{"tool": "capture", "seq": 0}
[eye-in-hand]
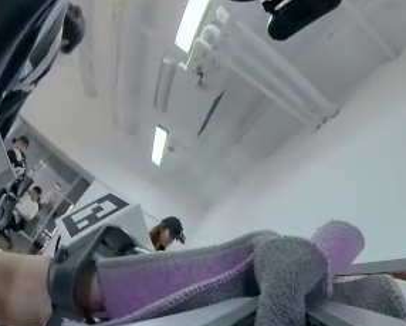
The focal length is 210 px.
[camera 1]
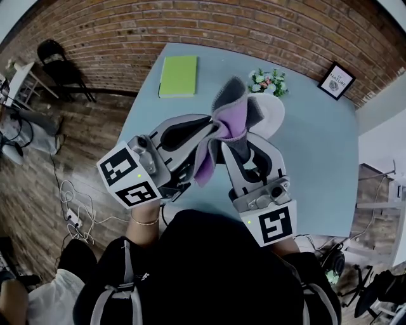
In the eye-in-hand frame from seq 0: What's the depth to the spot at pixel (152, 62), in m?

3.40 metres.

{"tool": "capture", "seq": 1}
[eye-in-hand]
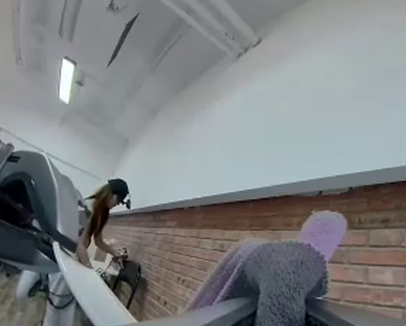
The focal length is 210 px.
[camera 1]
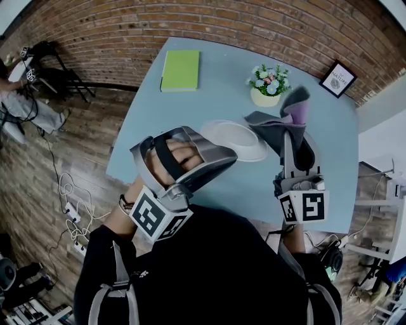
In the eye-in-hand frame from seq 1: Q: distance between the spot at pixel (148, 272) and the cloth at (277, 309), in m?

1.88 metres.

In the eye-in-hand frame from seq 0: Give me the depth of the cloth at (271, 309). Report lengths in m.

0.07 metres.

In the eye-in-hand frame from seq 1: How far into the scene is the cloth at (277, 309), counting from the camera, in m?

0.07 metres.

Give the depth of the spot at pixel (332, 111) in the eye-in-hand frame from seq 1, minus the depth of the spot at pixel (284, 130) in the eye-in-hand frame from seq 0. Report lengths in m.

-1.77 metres.

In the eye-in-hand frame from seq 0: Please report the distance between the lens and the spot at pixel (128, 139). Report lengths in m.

5.42 metres.

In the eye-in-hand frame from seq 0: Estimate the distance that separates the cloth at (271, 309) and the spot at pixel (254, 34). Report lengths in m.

1.97 metres.

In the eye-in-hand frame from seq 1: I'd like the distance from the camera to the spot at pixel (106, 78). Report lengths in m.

3.44 metres.

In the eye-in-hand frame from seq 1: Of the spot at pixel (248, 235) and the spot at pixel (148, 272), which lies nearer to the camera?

The spot at pixel (248, 235).

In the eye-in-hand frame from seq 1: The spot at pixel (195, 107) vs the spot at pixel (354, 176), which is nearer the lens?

The spot at pixel (354, 176).

